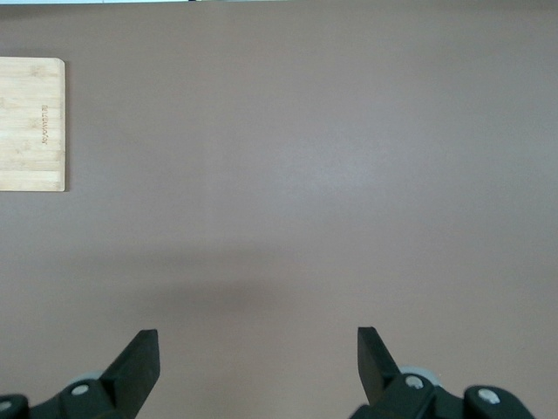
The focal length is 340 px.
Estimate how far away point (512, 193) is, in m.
0.621
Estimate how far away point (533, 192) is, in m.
0.621
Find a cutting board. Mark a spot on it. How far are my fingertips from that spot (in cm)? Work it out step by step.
Where the fingertips would meet: at (258, 333), depth ≈ 16.4 cm
Cutting board: at (31, 82), depth ≈ 60.6 cm
Ahead = object depth - fingertip depth = 60.6 - 16.4 = 44.2 cm
Right of the fingertips ≈ -44.1 cm
Down from the fingertips ≈ -29.2 cm
Distance = √(ahead² + right² + down²) = √(44.2² + (-44.1)² + (-29.2)²) = 68.9 cm
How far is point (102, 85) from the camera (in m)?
0.619
